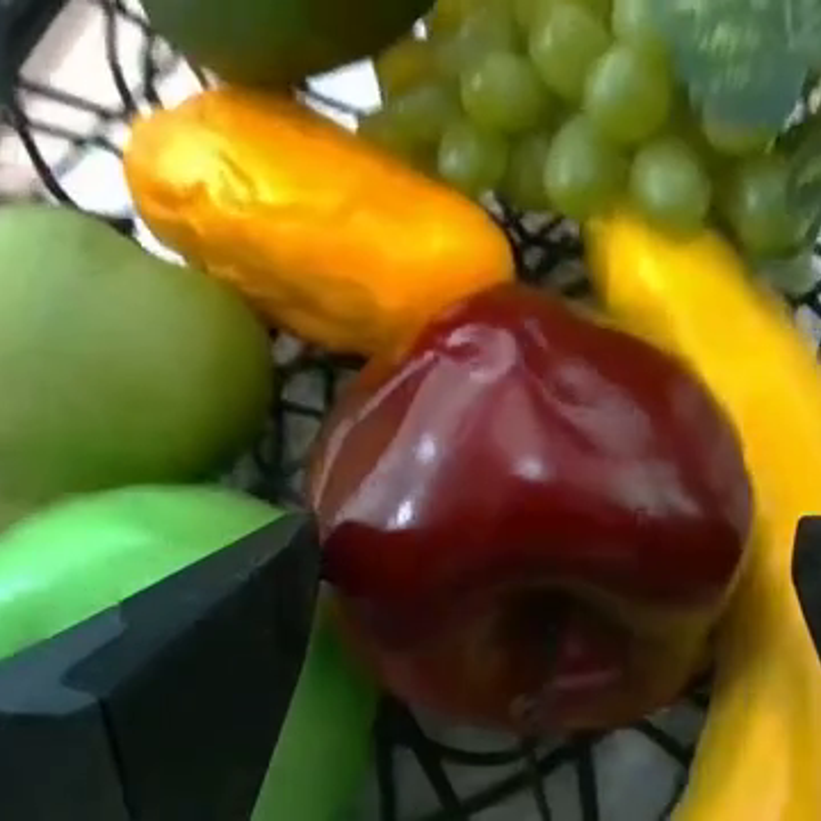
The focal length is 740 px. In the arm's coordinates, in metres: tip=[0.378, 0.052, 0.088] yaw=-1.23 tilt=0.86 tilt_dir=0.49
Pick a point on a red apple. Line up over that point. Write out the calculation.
Red apple: at (523, 514)
Where the gripper would land: (562, 546)
Gap right in the image ≈ -0.004 m
Gap up in the image ≈ 0.000 m
Image right, in the arm's axes = (cos(yaw), sin(yaw)) = (cos(-1.23), sin(-1.23)) = (0.334, -0.942)
Image up, in the arm's axes = (-sin(yaw), cos(yaw)) = (0.942, 0.334)
Move = gap right × image right + gap up × image up = -0.004 × (0.334, -0.942) + 0.000 × (0.942, 0.334) = (-0.001, 0.004) m
Target = tip + move = (0.378, 0.052) + (-0.001, 0.004) = (0.377, 0.056) m
Length of the move = √((-0.001)² + 0.004²) = 0.004 m
Lined up before the move (within 0.02 m)? 0.004 < 0.02, so yes
